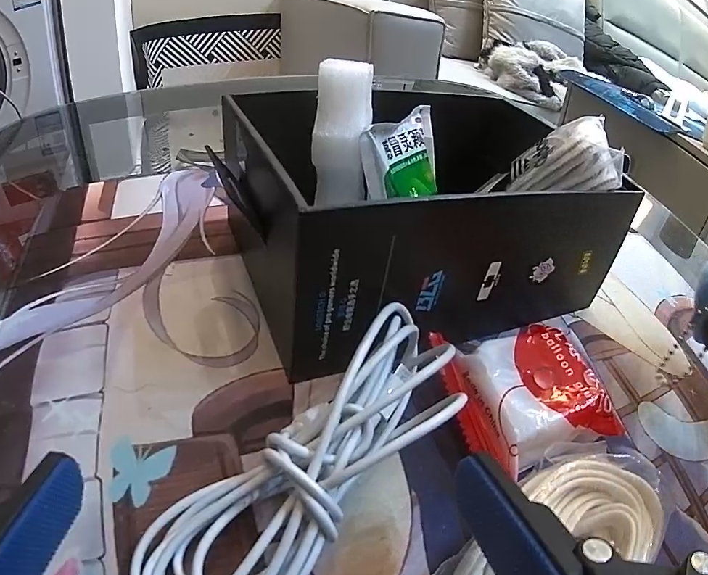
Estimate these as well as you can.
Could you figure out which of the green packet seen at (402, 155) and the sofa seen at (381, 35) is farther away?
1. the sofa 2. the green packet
1. the sofa
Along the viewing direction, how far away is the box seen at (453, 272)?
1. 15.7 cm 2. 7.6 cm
1. 15.7 cm
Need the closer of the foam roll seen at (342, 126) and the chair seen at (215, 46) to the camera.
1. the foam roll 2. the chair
1. the foam roll
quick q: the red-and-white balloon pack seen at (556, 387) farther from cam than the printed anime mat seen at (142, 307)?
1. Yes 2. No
2. No
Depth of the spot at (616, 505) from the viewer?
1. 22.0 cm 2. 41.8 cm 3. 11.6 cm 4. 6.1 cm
3. 11.6 cm
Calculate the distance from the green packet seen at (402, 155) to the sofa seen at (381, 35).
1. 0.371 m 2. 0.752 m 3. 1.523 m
2. 0.752 m
